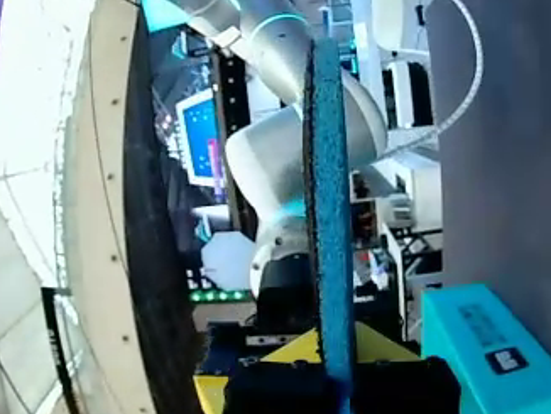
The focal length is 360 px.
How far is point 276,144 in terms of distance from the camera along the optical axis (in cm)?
36.1

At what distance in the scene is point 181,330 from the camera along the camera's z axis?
19.967 feet

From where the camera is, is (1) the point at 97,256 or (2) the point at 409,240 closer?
(2) the point at 409,240

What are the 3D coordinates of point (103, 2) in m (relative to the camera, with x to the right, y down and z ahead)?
(-3.245, -3.463, 5.074)

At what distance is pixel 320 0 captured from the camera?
204.98 inches

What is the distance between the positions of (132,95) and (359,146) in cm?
603.9

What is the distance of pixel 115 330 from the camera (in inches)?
188.06

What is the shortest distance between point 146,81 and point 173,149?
133.9 cm

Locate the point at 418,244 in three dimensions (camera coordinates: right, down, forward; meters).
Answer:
(0.955, 0.261, 2.271)

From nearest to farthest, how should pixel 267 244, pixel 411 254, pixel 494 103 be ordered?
pixel 267 244, pixel 494 103, pixel 411 254

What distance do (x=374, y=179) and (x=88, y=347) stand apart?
4.75m

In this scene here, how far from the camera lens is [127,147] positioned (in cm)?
535.7

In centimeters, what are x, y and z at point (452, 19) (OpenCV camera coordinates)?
(36.1, -40.3, 61.6)

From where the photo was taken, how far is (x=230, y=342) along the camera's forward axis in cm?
22.6

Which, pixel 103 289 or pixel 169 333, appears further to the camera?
pixel 169 333

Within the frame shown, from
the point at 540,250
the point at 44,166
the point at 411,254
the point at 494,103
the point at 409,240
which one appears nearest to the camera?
the point at 540,250

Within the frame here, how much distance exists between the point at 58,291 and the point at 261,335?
5.52 meters

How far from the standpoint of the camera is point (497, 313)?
20.66 inches

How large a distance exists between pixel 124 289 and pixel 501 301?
521.1cm

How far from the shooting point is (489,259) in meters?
0.61

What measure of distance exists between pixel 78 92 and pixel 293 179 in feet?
19.83

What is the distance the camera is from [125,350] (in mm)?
4730

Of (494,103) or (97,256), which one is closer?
(494,103)
